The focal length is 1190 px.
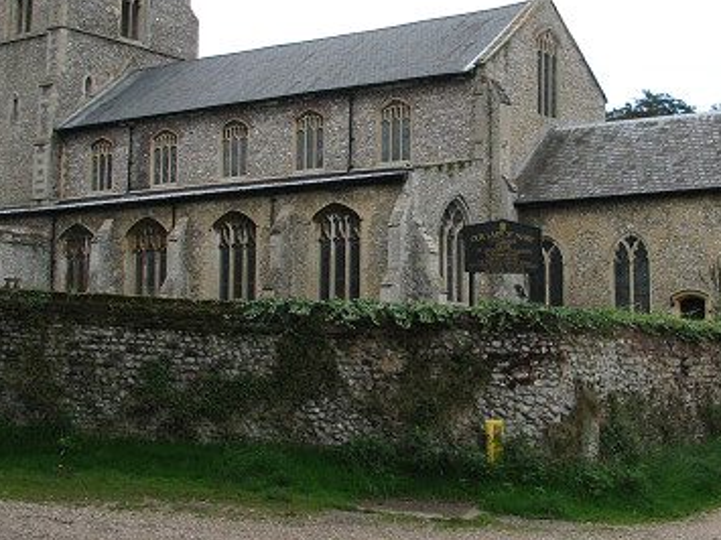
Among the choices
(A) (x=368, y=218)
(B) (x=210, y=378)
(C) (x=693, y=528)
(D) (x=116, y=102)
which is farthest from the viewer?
(D) (x=116, y=102)

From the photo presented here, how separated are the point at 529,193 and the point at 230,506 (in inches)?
893

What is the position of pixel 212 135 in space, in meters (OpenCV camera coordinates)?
(-5.37, -4.92, 43.67)

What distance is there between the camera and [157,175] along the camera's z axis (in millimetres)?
45432

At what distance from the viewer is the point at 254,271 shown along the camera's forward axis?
1495 inches

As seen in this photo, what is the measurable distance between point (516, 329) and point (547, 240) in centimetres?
1965

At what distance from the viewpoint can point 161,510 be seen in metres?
15.7

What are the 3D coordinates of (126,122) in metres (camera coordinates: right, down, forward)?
(-8.94, -5.67, 46.34)

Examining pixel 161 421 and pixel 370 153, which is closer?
pixel 161 421

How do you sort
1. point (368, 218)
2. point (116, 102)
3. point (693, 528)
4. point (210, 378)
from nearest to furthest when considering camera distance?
point (693, 528), point (210, 378), point (368, 218), point (116, 102)

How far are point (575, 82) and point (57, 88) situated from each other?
21.2 meters

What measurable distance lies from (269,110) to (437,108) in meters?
6.91

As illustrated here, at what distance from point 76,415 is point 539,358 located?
708 cm

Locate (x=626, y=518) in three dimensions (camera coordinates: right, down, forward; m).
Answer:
(3.62, 3.38, 16.16)

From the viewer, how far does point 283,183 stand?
37659 mm

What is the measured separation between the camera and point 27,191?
49450mm

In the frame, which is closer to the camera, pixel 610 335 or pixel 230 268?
pixel 610 335

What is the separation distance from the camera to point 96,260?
40803 mm

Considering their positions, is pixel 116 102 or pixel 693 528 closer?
pixel 693 528

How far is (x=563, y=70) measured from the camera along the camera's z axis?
41.3 meters

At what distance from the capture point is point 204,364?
18394 mm

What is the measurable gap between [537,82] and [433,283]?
33.8ft

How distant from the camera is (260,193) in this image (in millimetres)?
37755
